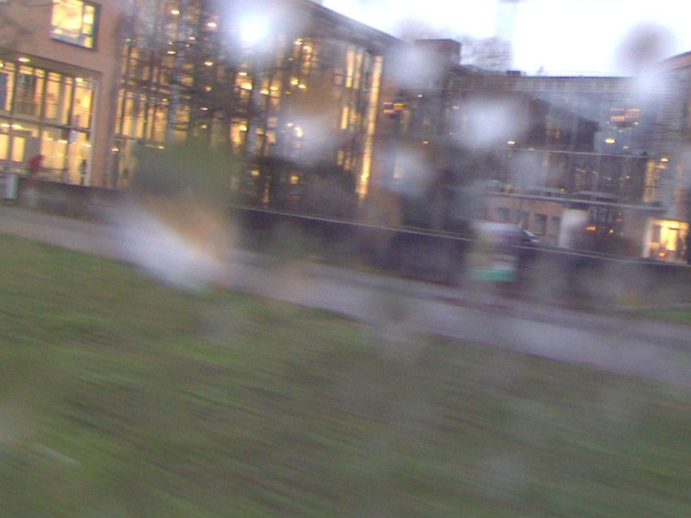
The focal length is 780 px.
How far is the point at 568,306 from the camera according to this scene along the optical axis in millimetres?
12683

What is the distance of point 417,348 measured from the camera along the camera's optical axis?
756 centimetres

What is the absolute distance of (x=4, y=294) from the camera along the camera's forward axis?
357 inches

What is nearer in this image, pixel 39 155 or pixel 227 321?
pixel 227 321

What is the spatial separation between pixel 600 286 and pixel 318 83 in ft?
61.1

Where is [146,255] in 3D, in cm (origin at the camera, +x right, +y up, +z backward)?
(-330, 5, -1435)

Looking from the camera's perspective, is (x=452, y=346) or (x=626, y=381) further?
(x=452, y=346)

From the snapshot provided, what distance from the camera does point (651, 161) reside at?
1611 cm

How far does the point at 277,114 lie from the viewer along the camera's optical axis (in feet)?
89.1

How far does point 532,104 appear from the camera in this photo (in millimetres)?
20352

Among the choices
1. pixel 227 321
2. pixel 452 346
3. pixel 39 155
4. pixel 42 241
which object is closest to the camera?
pixel 452 346

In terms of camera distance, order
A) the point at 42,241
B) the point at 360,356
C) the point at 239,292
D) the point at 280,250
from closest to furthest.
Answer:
the point at 360,356, the point at 239,292, the point at 42,241, the point at 280,250

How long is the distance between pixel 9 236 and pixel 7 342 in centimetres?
817

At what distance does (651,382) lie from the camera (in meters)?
6.39

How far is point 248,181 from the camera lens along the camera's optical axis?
27.9 meters

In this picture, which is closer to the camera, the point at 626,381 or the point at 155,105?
the point at 626,381

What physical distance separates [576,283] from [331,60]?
14549 millimetres

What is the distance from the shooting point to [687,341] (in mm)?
9749

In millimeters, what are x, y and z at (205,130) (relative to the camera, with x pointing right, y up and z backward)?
(-4831, 4460, -29672)

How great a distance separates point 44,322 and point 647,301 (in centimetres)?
931

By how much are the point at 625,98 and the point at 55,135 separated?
38437 mm

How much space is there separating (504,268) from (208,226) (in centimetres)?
957

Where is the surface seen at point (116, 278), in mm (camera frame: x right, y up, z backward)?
(-2775, -230, -10578)
